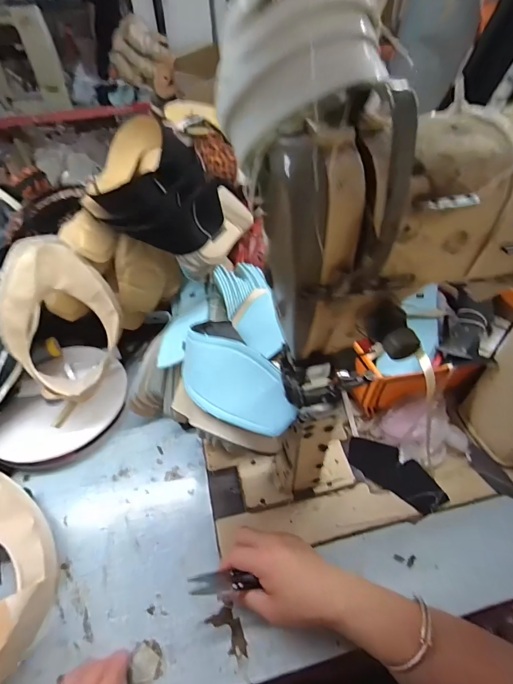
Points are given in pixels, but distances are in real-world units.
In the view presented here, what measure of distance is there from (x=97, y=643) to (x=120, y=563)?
71mm

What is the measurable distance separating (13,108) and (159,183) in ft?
6.193

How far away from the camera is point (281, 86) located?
0.169 meters

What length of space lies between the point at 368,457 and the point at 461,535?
13.1 cm

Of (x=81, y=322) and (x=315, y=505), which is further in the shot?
(x=81, y=322)

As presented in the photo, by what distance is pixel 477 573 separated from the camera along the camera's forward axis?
406 millimetres

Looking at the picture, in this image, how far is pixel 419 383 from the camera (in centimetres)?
47.0

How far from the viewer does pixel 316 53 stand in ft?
0.536

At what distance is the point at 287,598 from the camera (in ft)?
1.122

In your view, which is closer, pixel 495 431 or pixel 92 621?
pixel 92 621

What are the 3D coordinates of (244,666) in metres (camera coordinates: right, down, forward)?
(-0.012, 0.312, 0.352)

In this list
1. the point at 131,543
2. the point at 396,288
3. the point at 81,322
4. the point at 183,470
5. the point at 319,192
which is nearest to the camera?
the point at 319,192

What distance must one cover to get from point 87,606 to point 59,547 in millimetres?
75

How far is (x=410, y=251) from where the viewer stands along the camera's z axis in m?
0.204

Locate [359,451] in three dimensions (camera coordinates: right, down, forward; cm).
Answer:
(14.2, 15.1, 50.3)

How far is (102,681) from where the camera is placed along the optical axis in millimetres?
319

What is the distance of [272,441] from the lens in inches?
14.43

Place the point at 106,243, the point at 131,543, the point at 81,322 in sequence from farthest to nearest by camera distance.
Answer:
1. the point at 81,322
2. the point at 106,243
3. the point at 131,543

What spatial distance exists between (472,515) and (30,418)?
596 millimetres

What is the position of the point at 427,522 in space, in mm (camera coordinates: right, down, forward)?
(203, 215, 435)

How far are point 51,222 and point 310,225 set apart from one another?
0.578m

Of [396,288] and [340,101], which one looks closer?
[340,101]

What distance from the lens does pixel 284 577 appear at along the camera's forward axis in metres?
0.350
